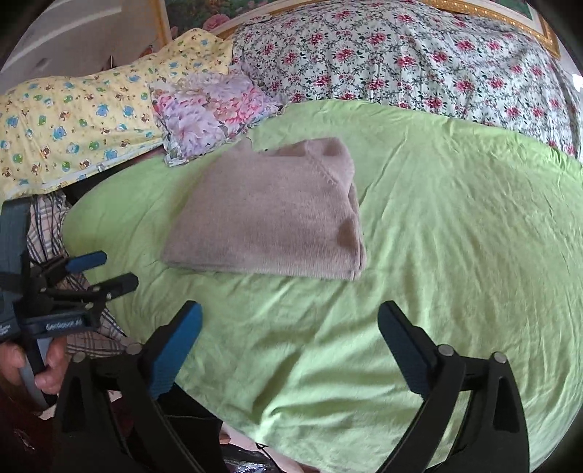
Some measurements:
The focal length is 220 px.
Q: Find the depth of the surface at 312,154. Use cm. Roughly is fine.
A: The depth is 32 cm.
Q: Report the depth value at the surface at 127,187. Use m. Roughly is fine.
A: I'd say 0.43 m.
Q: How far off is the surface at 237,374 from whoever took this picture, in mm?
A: That's 170 mm.
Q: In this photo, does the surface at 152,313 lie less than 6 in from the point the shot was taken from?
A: No
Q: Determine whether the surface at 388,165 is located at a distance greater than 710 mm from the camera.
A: No
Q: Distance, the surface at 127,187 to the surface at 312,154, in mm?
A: About 447 mm apart.
